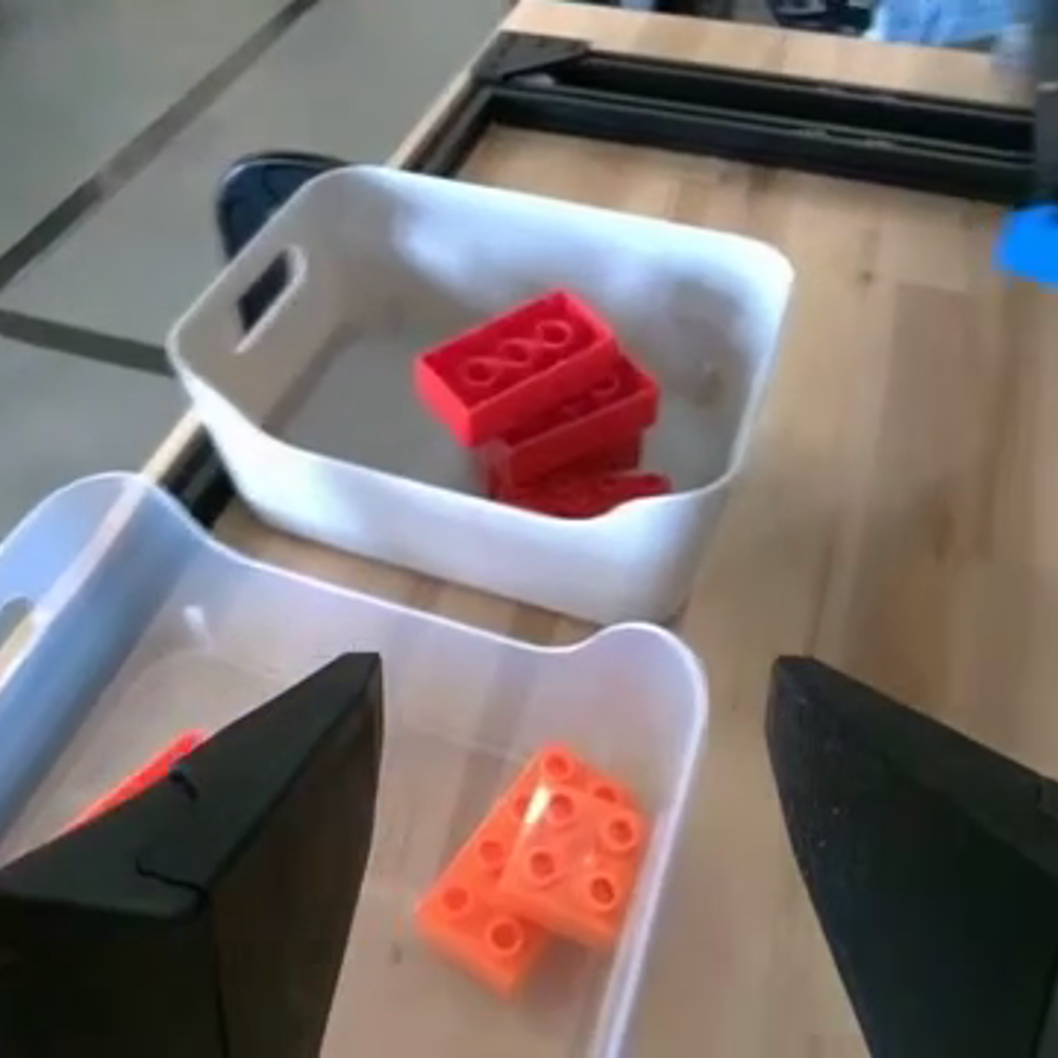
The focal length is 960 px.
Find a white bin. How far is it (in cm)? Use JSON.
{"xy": [415, 251], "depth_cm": 41.1}
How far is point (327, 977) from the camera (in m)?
0.09
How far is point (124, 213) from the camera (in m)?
2.11
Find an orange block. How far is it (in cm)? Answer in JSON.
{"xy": [571, 871], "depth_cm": 25.1}
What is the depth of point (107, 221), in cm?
208.3
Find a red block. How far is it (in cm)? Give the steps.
Pixel: (533, 357)
Opposite edges: (429, 410), (603, 323)
Size in pixels = √((603 - 429)² + (410 - 323)²) = 195 px
Actual size ≈ 7.0 cm
Distance from the camera = focal length × actual size / size in pixels = 960 × 7.0 / 195 = 34.5 cm
